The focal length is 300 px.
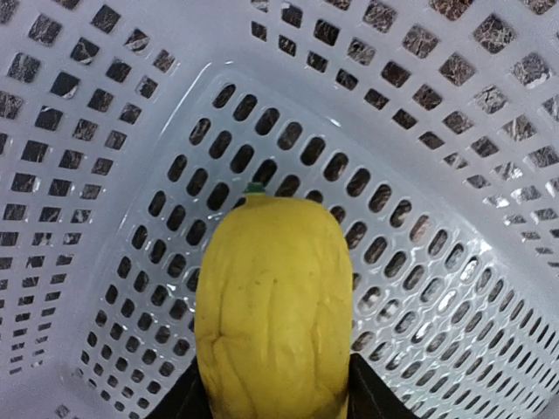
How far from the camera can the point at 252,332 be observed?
0.199ft

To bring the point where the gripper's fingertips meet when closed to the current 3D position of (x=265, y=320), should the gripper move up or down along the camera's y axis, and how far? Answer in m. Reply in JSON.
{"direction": "up", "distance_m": 0.031}

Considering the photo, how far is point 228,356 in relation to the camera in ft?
0.208

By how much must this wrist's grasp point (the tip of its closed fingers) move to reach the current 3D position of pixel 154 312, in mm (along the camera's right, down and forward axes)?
(-52, -12, 21)

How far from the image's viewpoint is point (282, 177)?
0.103 meters

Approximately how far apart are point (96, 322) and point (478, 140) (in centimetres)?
16.3

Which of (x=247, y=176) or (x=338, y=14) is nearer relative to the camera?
(x=338, y=14)

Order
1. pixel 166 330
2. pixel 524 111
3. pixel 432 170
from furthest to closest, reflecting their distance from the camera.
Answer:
pixel 166 330 > pixel 432 170 > pixel 524 111

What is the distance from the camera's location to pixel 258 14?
7.3cm

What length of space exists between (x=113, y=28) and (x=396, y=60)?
75 mm

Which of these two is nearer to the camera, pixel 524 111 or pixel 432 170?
pixel 524 111

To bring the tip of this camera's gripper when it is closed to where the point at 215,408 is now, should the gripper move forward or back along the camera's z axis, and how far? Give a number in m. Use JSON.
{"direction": "back", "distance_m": 0.024}

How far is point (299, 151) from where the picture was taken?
0.102 meters

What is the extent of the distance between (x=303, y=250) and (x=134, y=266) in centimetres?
8.0

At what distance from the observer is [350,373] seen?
82mm

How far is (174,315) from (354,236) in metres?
0.077

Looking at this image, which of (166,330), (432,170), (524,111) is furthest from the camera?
(166,330)

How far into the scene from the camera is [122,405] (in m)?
0.122

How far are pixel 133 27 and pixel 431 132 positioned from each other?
3.68 inches

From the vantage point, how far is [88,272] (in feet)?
0.358

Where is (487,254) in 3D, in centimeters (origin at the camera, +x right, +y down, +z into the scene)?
(8.5, 1.7, 9.7)

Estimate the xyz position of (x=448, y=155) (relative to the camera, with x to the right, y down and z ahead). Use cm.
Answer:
(5.3, -1.7, 7.9)

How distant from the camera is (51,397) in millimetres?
108

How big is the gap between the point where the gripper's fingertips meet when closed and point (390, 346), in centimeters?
4.7

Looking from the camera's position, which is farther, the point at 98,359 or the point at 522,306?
the point at 98,359

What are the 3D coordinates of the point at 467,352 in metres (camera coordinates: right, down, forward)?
(0.086, 0.062, 0.102)

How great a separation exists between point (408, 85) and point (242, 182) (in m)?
0.063
